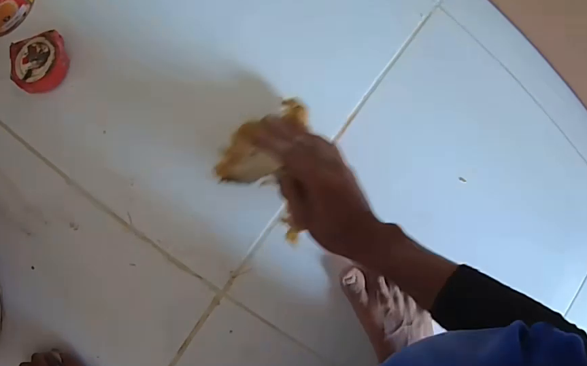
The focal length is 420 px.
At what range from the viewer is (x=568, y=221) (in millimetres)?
581

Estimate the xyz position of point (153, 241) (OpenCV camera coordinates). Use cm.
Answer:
(-17.3, 7.0, 49.4)

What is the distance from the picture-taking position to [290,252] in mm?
508

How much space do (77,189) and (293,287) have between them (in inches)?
11.91

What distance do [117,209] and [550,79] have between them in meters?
0.675

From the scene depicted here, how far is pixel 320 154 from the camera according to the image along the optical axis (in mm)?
430

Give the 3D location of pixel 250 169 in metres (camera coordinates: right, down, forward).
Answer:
(-0.042, -0.014, 0.415)

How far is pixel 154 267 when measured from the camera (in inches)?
19.41

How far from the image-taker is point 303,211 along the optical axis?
43.1cm

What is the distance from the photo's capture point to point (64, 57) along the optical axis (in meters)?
0.444

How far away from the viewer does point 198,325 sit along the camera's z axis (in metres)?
0.504

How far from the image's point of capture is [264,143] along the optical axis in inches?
17.00

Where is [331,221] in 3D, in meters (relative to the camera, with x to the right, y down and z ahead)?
(0.038, 0.039, 0.421)

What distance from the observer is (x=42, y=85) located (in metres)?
0.440
